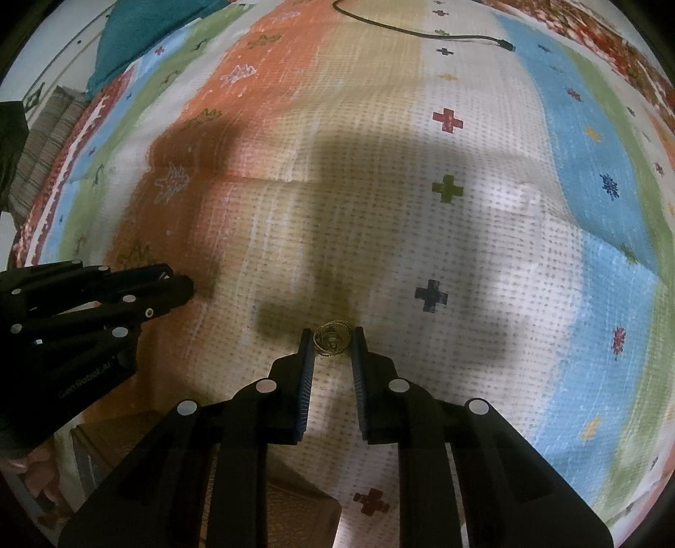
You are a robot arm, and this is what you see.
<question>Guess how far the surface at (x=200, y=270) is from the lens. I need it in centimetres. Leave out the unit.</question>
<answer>13.9</answer>
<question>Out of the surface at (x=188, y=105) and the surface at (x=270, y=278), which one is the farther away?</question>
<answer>surface at (x=188, y=105)</answer>
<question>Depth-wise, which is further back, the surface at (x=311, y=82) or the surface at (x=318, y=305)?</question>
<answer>surface at (x=311, y=82)</answer>
